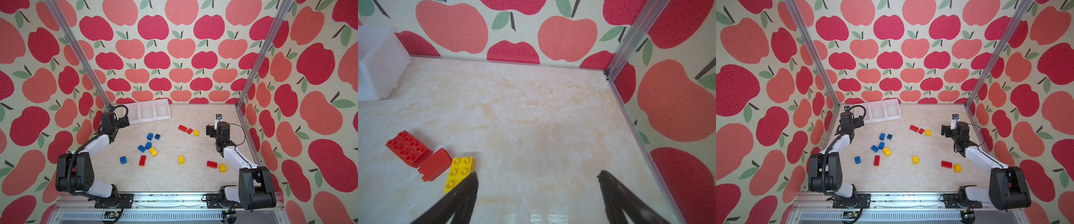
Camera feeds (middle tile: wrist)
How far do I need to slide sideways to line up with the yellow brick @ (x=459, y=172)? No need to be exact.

left: 13 centimeters

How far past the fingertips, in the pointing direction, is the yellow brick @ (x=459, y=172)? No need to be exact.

about 7 centimeters

